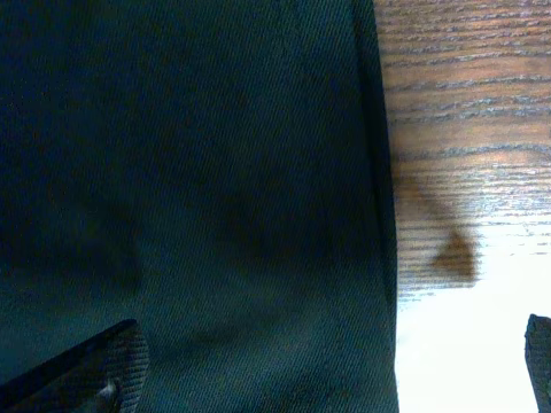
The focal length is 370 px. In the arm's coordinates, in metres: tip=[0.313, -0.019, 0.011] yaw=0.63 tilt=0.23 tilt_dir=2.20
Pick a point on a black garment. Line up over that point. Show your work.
Black garment: pixel (177, 191)
Spot straight below the gripper: (322, 307)
Gap right in the picture ~ -0.042 m
Gap up in the picture ~ 0.036 m
Picture right, in the arm's axes = (cos(yaw), sin(yaw)) = (cos(0.63), sin(0.63)) = (0.808, 0.589)
Picture up, in the arm's axes = (-sin(yaw), cos(yaw)) = (-0.589, 0.808)
Move = gap right * picture right + gap up * picture up = -0.042 * (0.808, 0.589) + 0.036 * (-0.589, 0.808) = (-0.055, 0.004) m
Goal = tip + move = (0.313, -0.019) + (-0.055, 0.004) = (0.258, -0.015) m
Distance to move = sqrt((-0.055)**2 + 0.004**2) = 0.055 m
Lined up before the move (within 0.02 m)? 0.055 >= 0.02, so no
